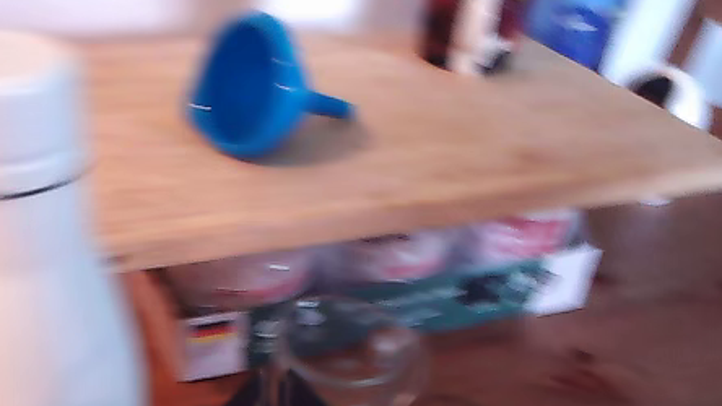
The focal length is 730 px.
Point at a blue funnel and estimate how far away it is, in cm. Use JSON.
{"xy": [249, 99], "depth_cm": 43.6}
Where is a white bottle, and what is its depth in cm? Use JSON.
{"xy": [33, 387], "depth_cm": 22.0}
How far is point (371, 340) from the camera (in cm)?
48.2
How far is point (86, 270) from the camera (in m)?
0.223
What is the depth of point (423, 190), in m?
0.412
